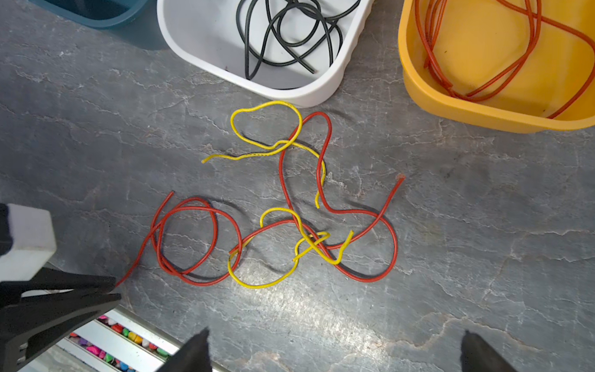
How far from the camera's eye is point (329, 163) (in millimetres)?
276

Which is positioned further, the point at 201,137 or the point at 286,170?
the point at 201,137

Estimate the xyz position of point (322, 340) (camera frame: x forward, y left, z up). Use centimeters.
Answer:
(26.9, -2.5, -13.3)

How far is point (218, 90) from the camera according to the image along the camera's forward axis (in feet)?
1.01

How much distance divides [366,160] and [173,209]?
0.645 ft

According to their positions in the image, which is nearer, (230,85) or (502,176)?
(502,176)

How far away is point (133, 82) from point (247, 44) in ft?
0.43

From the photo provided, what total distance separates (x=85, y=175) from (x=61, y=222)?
5.4 centimetres

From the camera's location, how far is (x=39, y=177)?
35.3 cm

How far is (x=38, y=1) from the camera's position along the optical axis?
278mm

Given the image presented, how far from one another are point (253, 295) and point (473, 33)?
1.011ft

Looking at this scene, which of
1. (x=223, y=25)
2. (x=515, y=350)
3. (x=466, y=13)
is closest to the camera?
(x=515, y=350)

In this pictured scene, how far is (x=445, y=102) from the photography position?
193mm

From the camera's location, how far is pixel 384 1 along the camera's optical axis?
0.894 ft

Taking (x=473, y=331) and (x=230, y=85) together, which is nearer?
(x=473, y=331)

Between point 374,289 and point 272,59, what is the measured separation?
229 mm

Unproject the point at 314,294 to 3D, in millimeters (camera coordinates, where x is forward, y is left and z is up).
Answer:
(273, -18, -95)

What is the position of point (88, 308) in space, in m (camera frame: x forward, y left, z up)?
(0.257, 0.164, -0.091)

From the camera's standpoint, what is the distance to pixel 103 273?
0.33 metres

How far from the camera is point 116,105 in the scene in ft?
1.10

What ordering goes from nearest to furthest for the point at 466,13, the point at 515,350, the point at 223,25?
the point at 515,350
the point at 466,13
the point at 223,25

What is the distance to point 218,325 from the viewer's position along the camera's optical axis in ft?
0.96

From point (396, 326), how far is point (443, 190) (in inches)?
4.82
